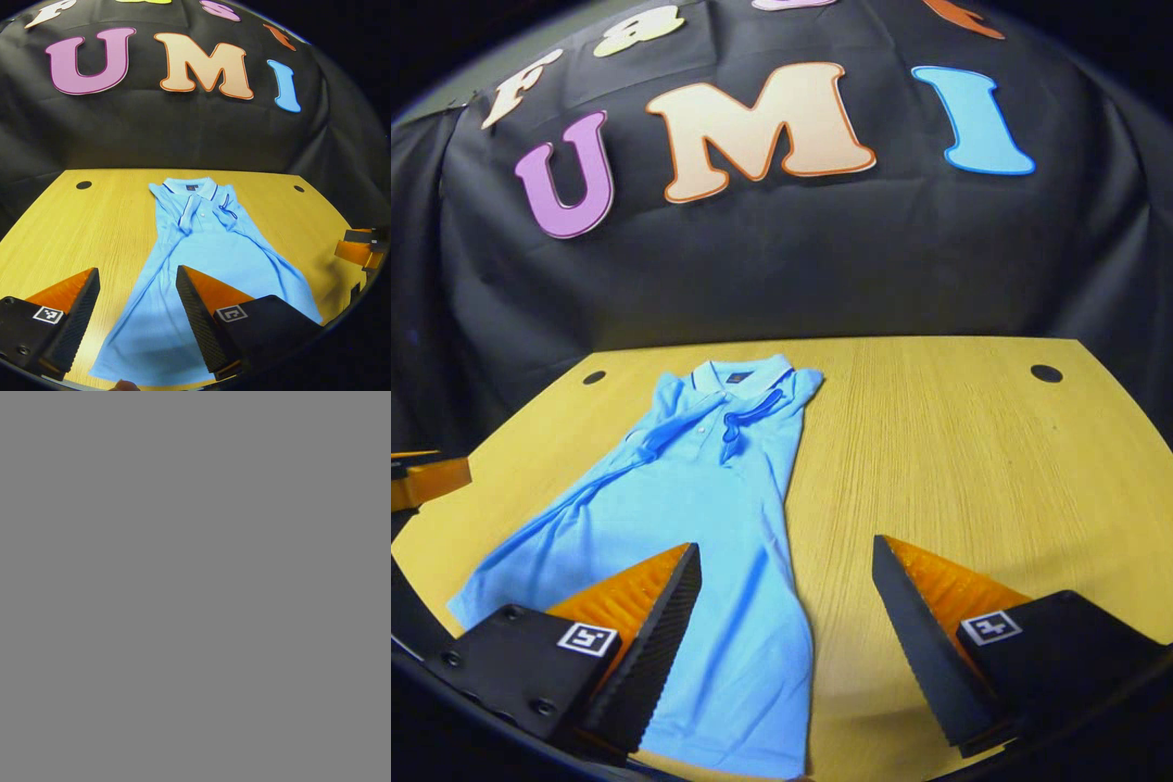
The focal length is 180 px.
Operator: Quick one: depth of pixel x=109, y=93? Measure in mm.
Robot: The range from the camera to pixel x=109, y=93 is 399 millimeters.
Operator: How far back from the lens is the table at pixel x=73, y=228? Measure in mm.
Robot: From where the picture was taken, the table at pixel x=73, y=228 is about 297 millimeters away.
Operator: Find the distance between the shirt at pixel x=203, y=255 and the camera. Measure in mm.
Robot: From where the picture was taken, the shirt at pixel x=203, y=255 is about 297 millimeters away.
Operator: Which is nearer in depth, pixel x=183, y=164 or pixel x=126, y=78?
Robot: Comparing how far pixel x=183, y=164 and pixel x=126, y=78 are from the camera, the nearer is pixel x=126, y=78.
